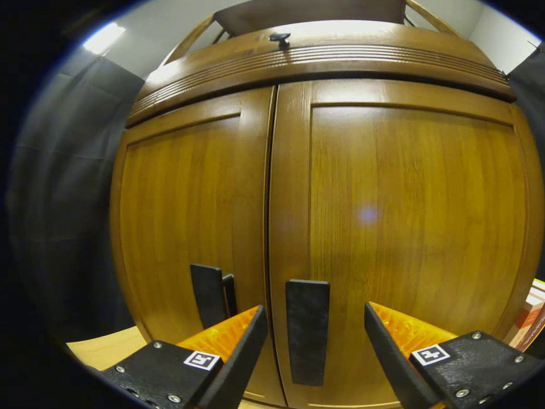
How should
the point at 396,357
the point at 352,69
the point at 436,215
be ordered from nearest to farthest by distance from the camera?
the point at 396,357 < the point at 436,215 < the point at 352,69

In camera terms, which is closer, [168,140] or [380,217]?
[380,217]

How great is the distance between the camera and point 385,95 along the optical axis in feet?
0.499

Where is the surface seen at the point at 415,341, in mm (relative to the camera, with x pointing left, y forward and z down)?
(-69, 66, 83)

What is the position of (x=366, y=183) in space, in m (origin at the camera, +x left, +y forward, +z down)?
(-0.076, 0.157, -0.020)

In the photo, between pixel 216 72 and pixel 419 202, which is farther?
pixel 216 72

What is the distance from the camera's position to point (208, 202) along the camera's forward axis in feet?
0.679

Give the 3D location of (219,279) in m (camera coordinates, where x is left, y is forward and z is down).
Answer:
(0.044, 0.150, 0.065)

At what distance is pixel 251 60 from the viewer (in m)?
0.210

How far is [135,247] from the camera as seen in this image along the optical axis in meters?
0.249

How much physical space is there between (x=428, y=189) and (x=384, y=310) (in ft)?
0.380

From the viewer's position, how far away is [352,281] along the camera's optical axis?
0.156m

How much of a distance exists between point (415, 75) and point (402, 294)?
25.6cm

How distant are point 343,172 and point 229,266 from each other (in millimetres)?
145

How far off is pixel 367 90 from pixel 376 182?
107 mm

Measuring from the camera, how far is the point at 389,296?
0.143m

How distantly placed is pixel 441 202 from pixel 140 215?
0.344 m

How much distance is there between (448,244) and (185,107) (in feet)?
1.127

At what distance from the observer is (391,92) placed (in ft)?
0.492

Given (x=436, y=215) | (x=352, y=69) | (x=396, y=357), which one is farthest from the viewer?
(x=352, y=69)

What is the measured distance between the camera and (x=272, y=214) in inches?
7.15

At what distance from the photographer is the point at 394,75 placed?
154 mm

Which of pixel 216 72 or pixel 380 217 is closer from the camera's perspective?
pixel 380 217
